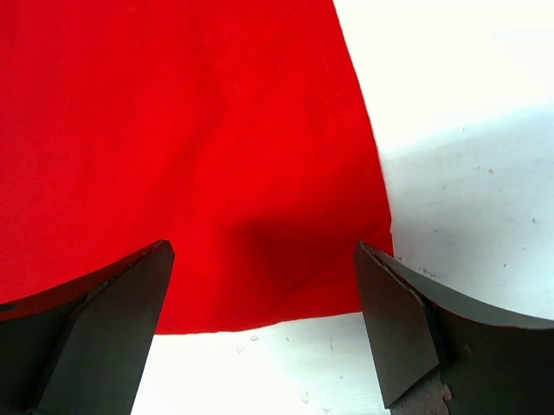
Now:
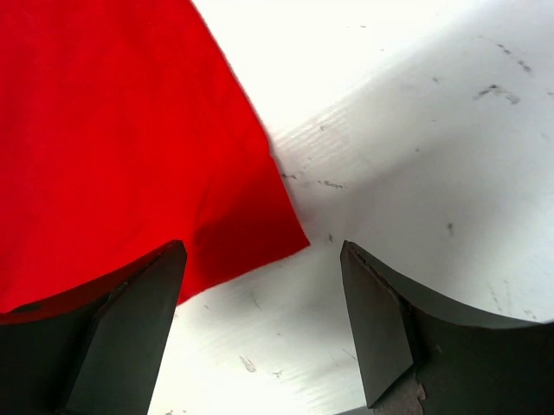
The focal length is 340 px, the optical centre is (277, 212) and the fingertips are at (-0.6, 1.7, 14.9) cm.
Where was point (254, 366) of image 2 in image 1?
[308, 398]
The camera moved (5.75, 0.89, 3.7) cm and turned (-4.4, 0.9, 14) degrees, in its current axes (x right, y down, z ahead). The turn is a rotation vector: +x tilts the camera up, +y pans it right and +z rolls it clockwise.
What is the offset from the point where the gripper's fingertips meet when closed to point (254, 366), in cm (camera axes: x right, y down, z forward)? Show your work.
Same point in image 1: (308, 398)
Lens distortion: small
Without the rotation = (308, 398) rotated by (4.4, -0.9, -14) degrees = (341, 354)
Shift in x = 341 − 254 = 87 px
Pixels from centre = 341 − 277 = 64 px
Depth = (focal length × move right − pixels from centre × move ahead) ÷ shift = (340 × 5.75 − 64 × 3.7) ÷ 87 = (1955 − 236.8) ÷ 87 = 1718.2 ÷ 87 = 19.7 cm
Right of the camera = (x − centre x) × depth ÷ focal length = (254 − 277) × 19.7 ÷ 340 = -1.3 cm
Down from the camera = (y − centre y) × depth ÷ focal length = (366 − 212) × 19.7 ÷ 340 = 8.9 cm
Offset = (right, down, depth) − fingertips = (-1.3, 8.9, 19.7) − (-0.6, 1.7, 14.9) = (-0.7, 7.2, 4.8) cm
Between the fingers? no
